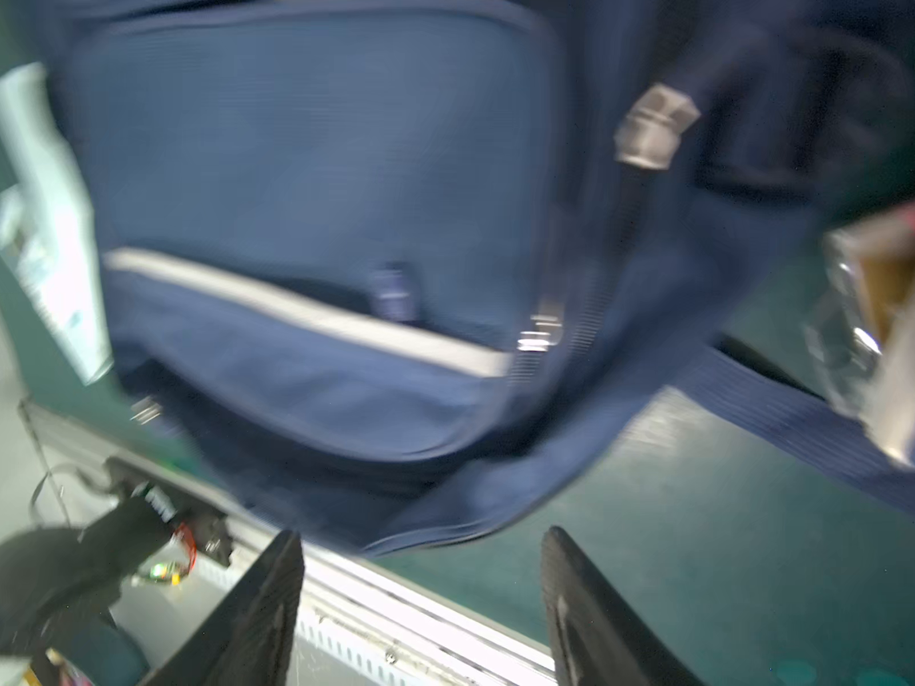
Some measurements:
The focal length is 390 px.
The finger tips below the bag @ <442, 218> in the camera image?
yes

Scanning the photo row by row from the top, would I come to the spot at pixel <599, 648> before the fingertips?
no

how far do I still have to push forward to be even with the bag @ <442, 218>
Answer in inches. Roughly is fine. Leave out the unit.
3

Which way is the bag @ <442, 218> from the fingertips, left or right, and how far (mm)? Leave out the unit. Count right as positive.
+11

